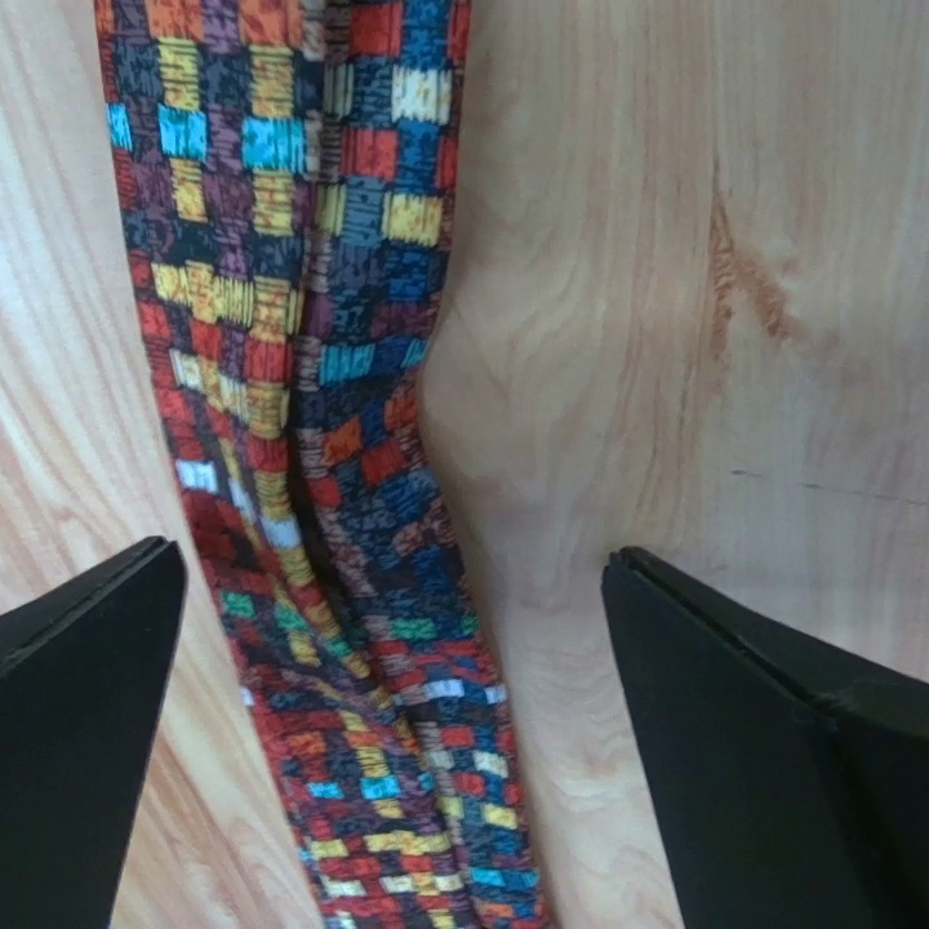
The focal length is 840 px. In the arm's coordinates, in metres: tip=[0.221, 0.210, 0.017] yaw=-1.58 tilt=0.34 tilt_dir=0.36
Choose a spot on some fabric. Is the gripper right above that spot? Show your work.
Fabric: at (238, 156)
Where the gripper would land: (393, 557)
Error right in the image ≈ -0.018 m
Error up in the image ≈ 0.071 m
Image right, in the arm's axes = (cos(yaw), sin(yaw)) = (cos(-1.58), sin(-1.58)) = (-0.009, -1.000)
Image up, in the arm's axes = (-sin(yaw), cos(yaw)) = (1.000, -0.009)
Move = error right · image right + error up · image up = -0.018 · (-0.009, -1.000) + 0.071 · (1.000, -0.009) = (0.071, 0.017) m
Goal = tip + move = (0.221, 0.210) + (0.071, 0.017) = (0.292, 0.227) m
Length of the move = √(0.071² + 0.017²) = 0.073 m
Lined up (within 0.02 m)? 0.073 ≥ 0.02, so no
